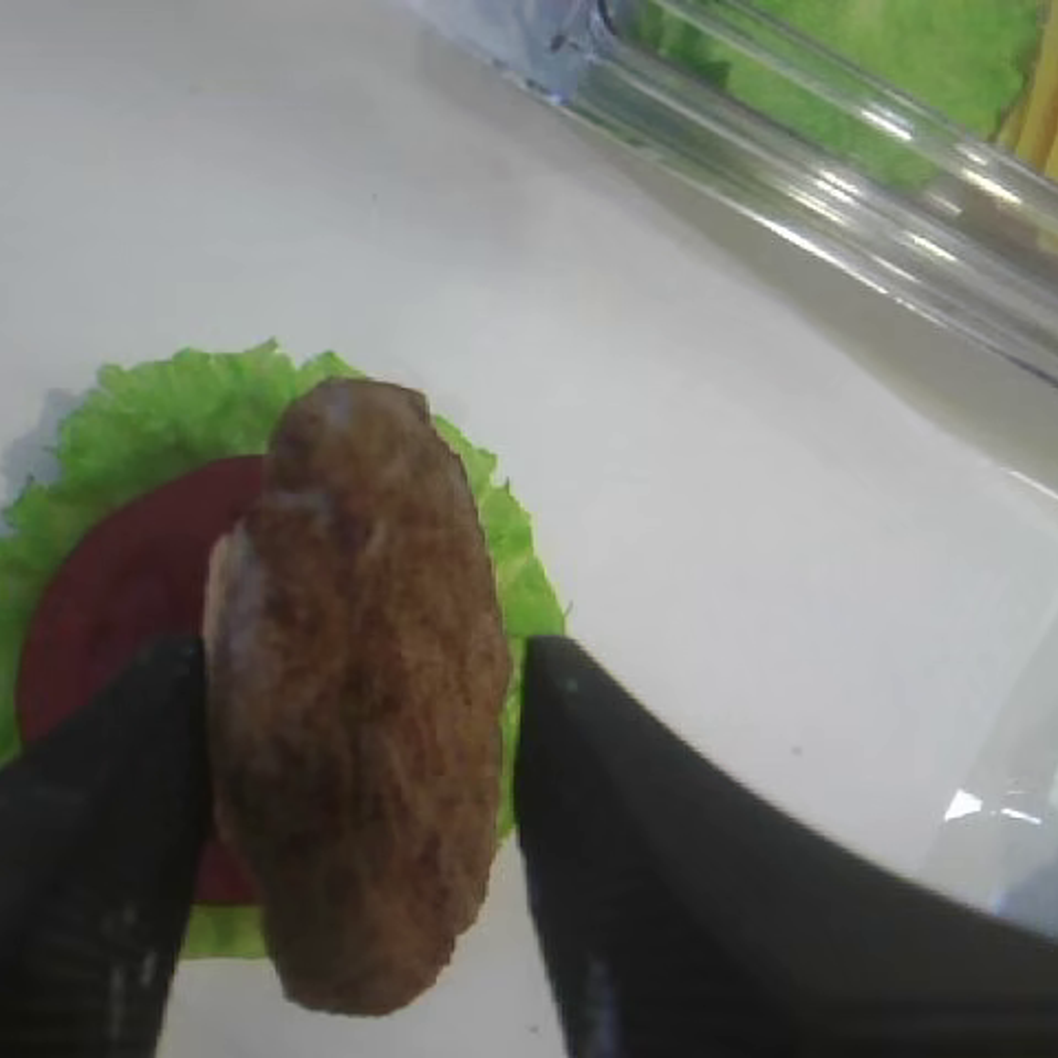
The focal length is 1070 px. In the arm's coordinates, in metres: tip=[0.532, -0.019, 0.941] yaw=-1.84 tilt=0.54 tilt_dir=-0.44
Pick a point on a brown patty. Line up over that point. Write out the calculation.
Brown patty: pixel (358, 706)
Going straight down, the gripper lands at: (368, 716)
Error right in the picture ~ -0.003 m
Error up in the picture ~ 0.002 m
Picture right, in the arm's axes = (cos(yaw), sin(yaw)) = (cos(-1.84), sin(-1.84)) = (-0.266, -0.964)
Picture up, in the arm's axes = (-sin(yaw), cos(yaw)) = (0.964, -0.266)
Move = error right * picture right + error up * picture up = -0.003 * (-0.266, -0.964) + 0.002 * (0.964, -0.266) = (0.003, 0.002) m
Target = tip + move = (0.532, -0.019) + (0.003, 0.002) = (0.535, -0.017) m
Distance to move = sqrt(0.003**2 + 0.002**2) = 0.004 m
Lined up before the move (within 0.02 m)? 0.004 < 0.02, so yes
